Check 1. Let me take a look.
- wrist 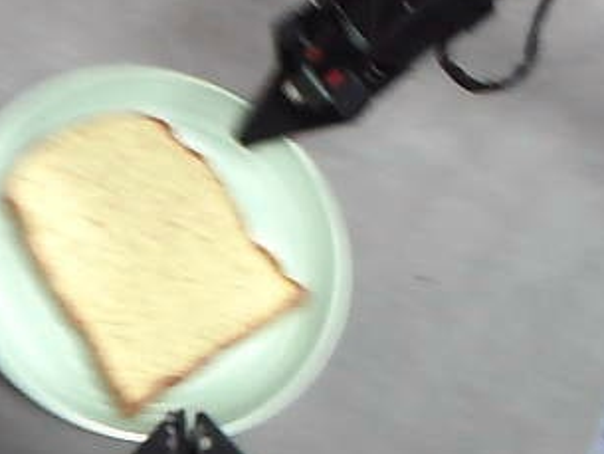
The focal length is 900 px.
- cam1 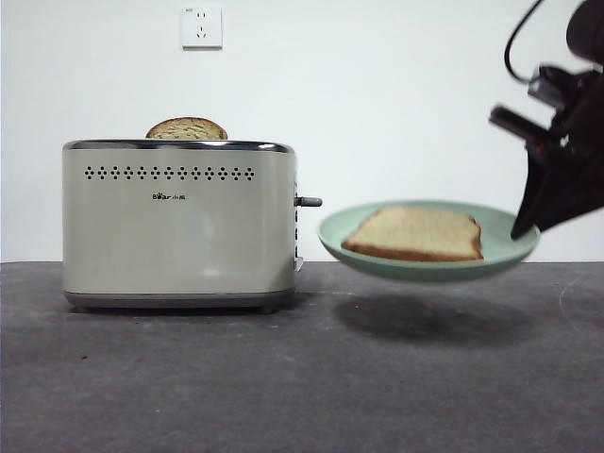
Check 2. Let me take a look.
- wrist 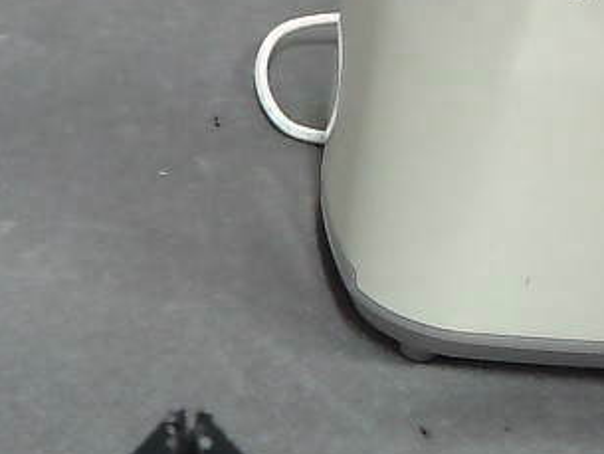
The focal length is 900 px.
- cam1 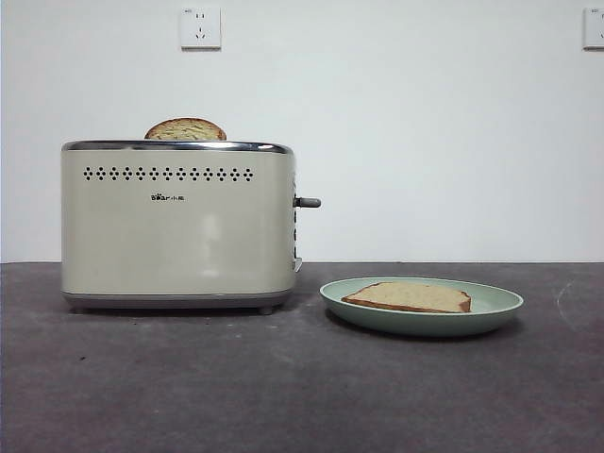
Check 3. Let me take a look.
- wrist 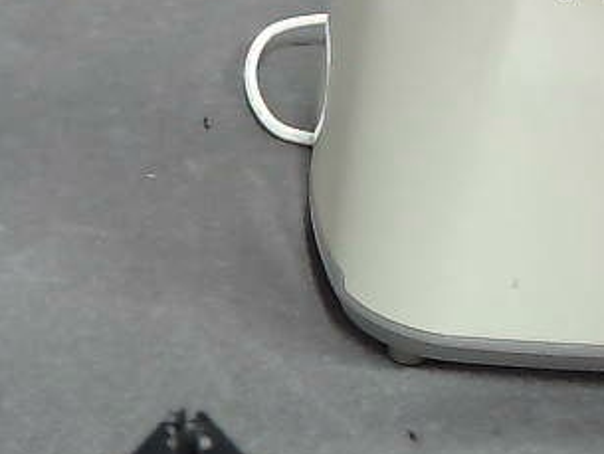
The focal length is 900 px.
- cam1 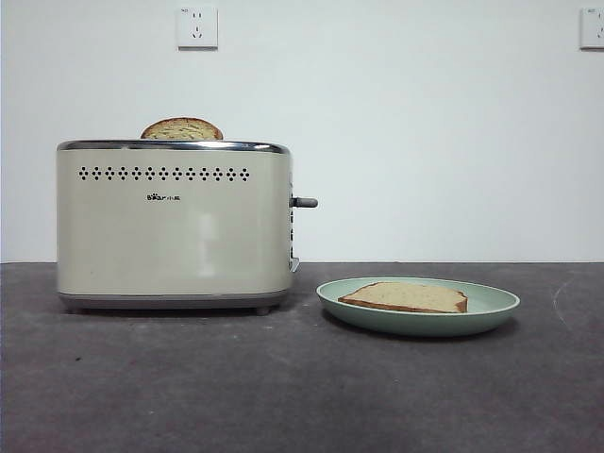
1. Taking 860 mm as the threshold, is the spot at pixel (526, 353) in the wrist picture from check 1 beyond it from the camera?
No.
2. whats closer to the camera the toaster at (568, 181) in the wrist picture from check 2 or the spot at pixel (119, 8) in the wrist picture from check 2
The toaster at (568, 181) in the wrist picture from check 2.
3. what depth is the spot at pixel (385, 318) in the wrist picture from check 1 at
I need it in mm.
547 mm.
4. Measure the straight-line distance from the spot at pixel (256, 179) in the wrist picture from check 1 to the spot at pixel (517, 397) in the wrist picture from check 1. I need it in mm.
197 mm.
